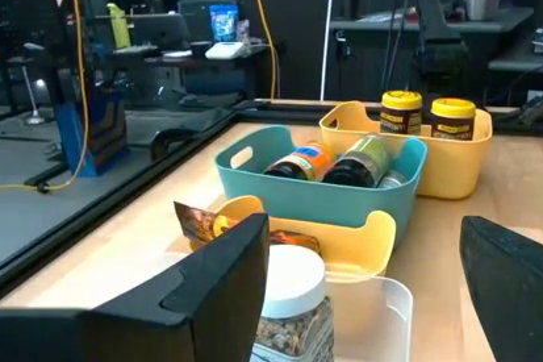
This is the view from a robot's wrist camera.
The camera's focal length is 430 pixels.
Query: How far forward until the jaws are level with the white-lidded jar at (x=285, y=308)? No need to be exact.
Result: 7 centimetres
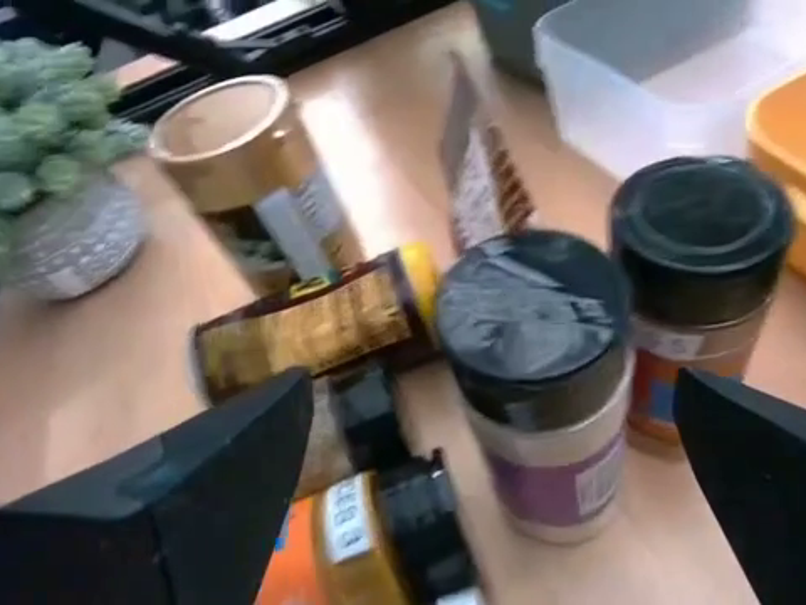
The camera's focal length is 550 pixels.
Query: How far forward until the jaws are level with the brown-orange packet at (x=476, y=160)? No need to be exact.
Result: 9 centimetres
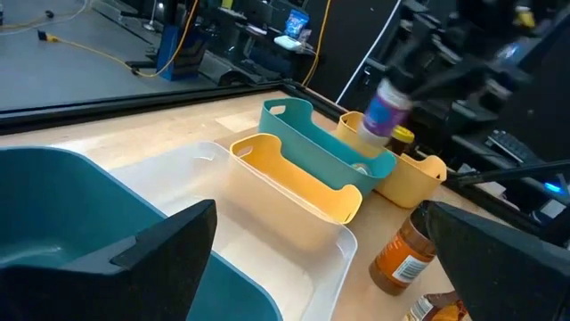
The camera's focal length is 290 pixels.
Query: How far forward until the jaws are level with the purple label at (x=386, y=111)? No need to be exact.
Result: 26 centimetres
